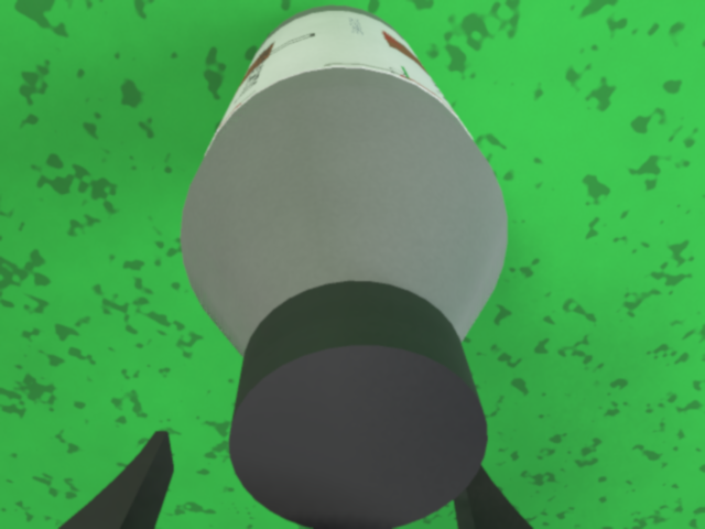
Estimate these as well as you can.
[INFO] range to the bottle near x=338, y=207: 8.4 cm
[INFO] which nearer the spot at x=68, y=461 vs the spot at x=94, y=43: the spot at x=94, y=43
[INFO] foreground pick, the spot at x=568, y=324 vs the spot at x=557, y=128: the spot at x=557, y=128
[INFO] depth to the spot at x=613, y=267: 24.5 cm
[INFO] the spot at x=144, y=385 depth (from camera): 26.5 cm
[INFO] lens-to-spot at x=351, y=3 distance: 19.3 cm
